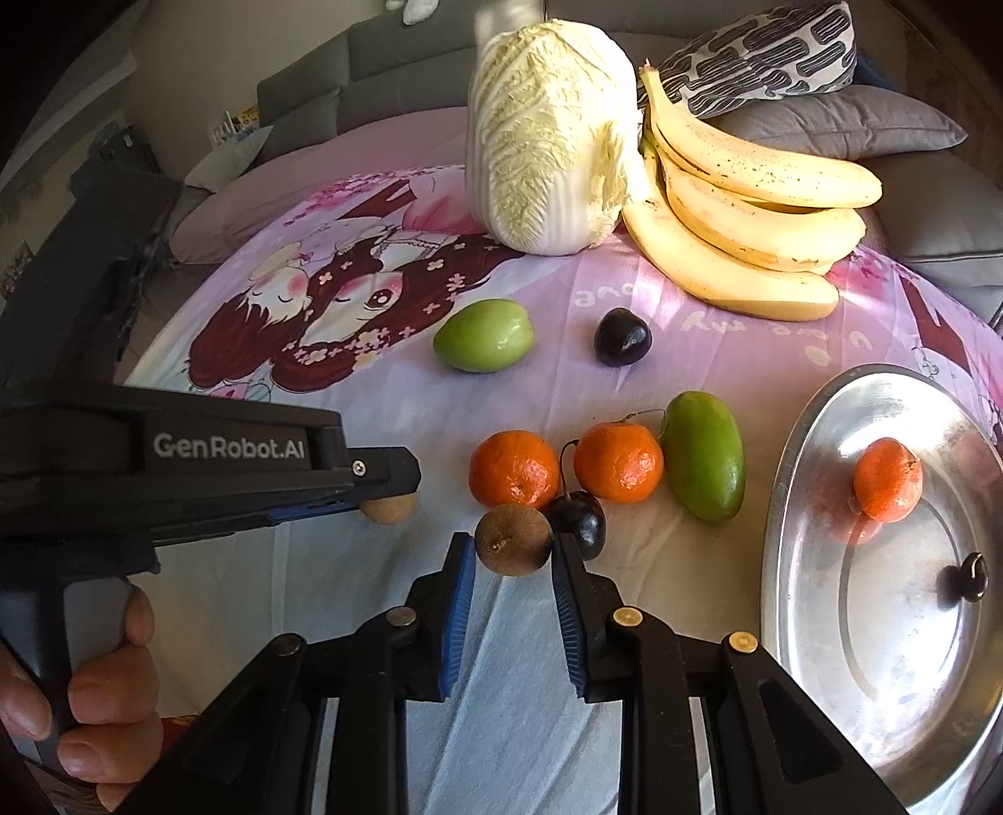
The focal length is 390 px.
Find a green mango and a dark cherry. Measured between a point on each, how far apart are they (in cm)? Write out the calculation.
Green mango: at (701, 439), depth ≈ 13.8 cm
Dark cherry: at (621, 335), depth ≈ 18.3 cm
Gap across the image ≈ 5.6 cm
Depth gap = 18.3 - 13.8 = 4.5 cm
Straight-line distance = sqrt(gap across the image^2 + depth gap^2) = sqrt(5.6^2 + 4.5^2) = 7.2 cm
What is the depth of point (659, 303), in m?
0.213
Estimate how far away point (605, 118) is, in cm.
14.5
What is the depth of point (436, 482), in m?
0.178
